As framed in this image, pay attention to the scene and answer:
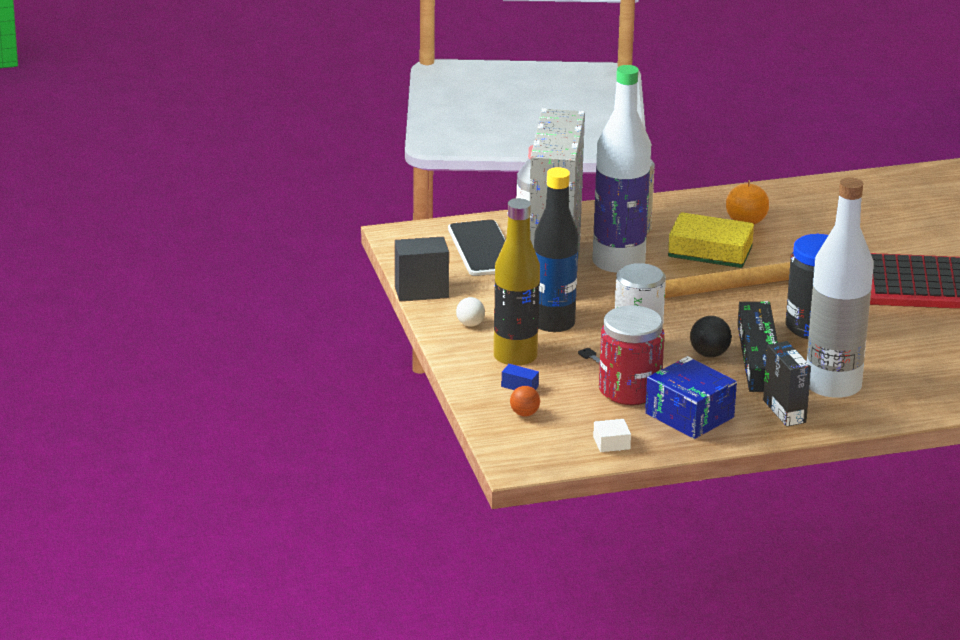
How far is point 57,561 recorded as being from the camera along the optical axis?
16.039ft

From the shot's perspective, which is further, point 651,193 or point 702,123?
point 702,123

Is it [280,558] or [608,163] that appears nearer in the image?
[608,163]

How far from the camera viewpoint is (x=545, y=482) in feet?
11.950

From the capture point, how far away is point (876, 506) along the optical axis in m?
5.073

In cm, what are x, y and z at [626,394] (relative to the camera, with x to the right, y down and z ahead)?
(19.2, 9.8, 379.0)

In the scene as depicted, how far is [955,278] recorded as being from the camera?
4080mm

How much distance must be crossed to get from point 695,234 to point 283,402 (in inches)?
55.36

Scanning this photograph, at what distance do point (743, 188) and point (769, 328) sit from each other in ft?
1.217

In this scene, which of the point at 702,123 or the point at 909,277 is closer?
the point at 909,277

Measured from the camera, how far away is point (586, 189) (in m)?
6.094

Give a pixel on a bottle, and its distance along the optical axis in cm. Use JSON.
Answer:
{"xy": [517, 291], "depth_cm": 383.0}

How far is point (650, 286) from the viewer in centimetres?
383.8

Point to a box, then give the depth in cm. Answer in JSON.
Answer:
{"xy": [421, 268], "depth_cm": 401.0}

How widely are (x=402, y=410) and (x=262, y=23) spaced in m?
1.747

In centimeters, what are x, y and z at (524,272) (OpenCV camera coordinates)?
(5.9, -6.3, 381.8)

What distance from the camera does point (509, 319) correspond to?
3.853 meters

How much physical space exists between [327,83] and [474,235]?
94.26 inches

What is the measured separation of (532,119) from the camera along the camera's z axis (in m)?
5.339
